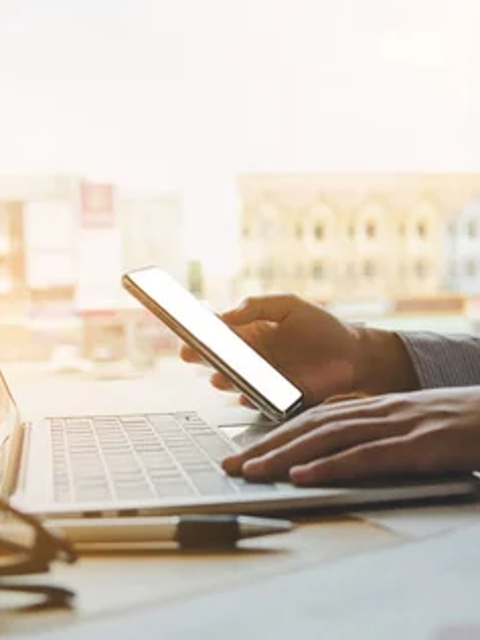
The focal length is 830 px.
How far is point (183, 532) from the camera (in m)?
0.48
